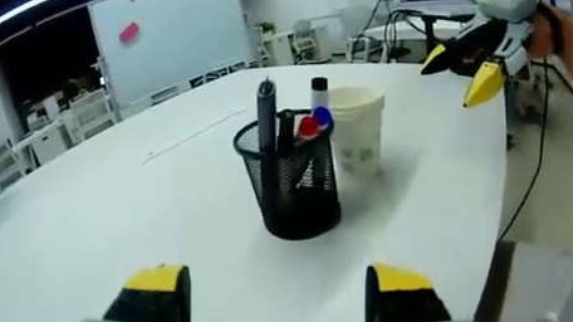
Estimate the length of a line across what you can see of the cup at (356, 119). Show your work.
Actual span ≈ 10.3 cm
Endpoints: (356, 87), (356, 174)
Span in the image = 174 − 87 = 87 px
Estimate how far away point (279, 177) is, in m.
0.203
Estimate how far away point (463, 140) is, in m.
0.303
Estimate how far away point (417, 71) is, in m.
0.643
